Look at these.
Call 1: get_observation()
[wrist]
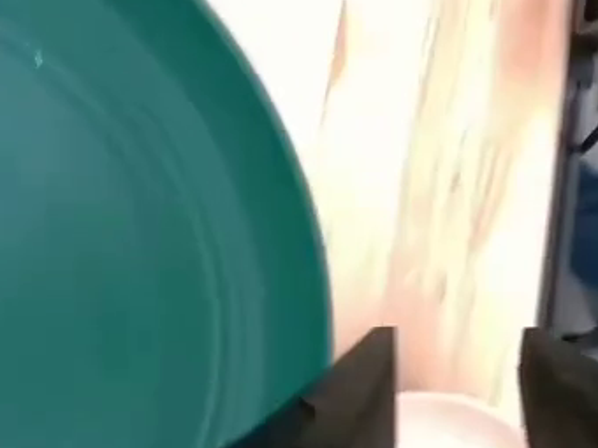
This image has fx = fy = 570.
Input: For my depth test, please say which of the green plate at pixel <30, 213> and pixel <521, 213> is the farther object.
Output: pixel <521, 213>
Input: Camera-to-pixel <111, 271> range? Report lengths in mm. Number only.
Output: 196
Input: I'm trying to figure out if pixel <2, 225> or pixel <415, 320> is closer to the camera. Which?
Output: pixel <2, 225>
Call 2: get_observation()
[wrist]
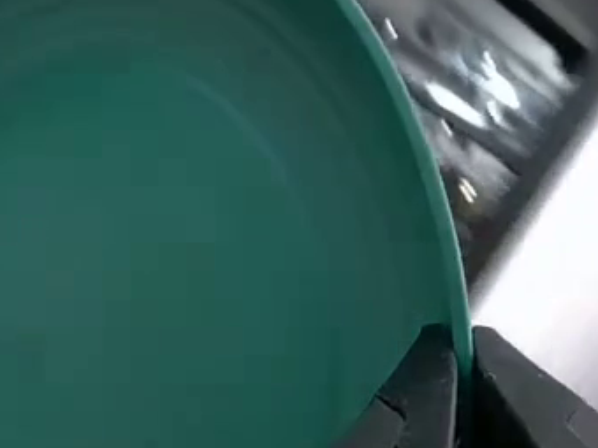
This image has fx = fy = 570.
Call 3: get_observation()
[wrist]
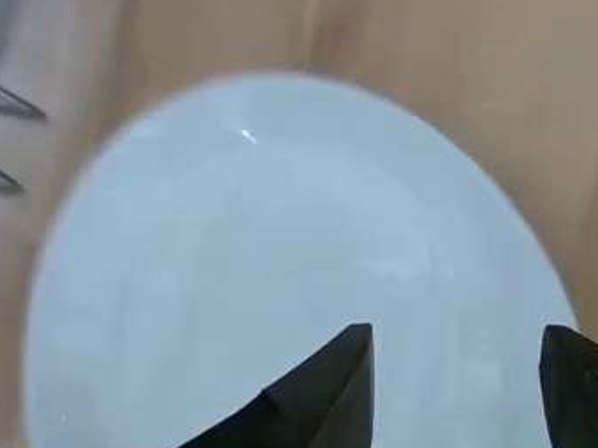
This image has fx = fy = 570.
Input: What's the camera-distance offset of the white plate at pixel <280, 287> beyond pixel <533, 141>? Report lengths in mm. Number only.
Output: 34
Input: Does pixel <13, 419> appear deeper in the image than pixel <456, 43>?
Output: Yep
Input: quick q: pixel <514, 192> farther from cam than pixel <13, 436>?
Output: Nope
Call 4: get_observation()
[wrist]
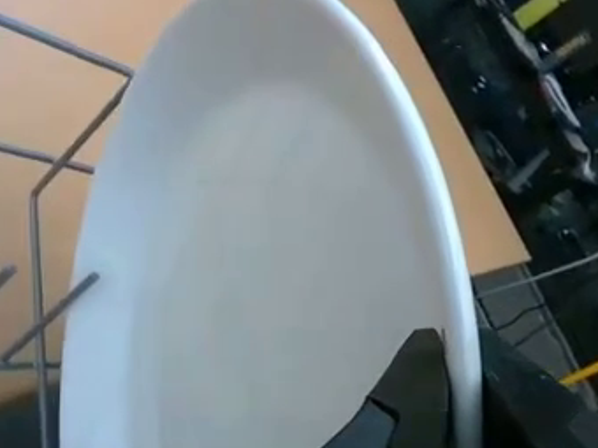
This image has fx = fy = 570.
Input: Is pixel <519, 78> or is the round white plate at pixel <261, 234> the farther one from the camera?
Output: pixel <519, 78>
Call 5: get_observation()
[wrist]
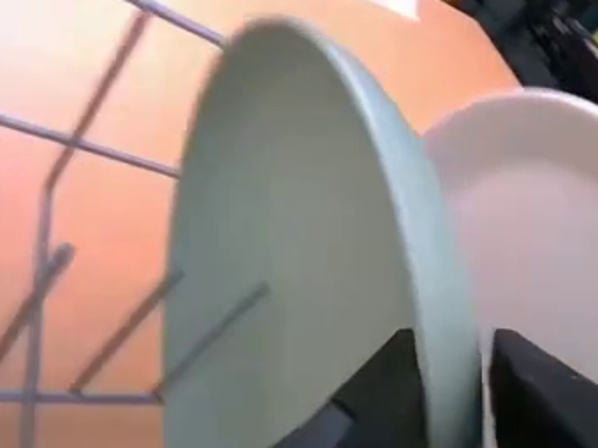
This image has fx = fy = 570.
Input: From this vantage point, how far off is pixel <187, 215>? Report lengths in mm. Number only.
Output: 221
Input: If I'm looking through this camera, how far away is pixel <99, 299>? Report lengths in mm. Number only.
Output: 319
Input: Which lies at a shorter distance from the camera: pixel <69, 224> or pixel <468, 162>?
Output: pixel <468, 162>
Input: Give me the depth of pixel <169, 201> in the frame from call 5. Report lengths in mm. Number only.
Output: 391
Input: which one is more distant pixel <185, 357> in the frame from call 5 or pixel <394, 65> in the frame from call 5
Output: pixel <394, 65> in the frame from call 5
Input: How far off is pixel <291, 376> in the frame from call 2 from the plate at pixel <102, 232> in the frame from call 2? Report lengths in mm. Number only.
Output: 65
